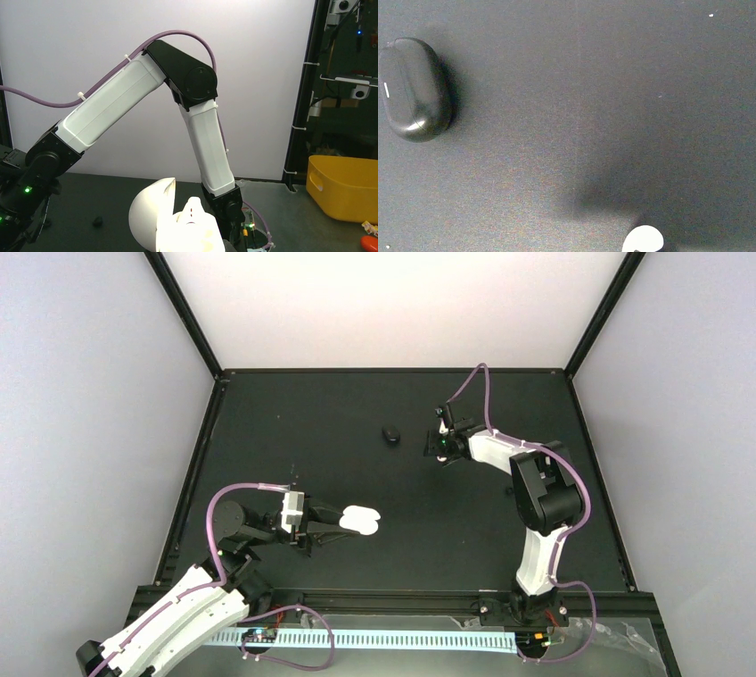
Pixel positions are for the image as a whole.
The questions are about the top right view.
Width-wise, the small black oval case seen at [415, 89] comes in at 3.6 cm.
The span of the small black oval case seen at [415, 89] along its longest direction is 6.5 cm.
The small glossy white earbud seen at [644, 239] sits 11.9 cm from the camera.
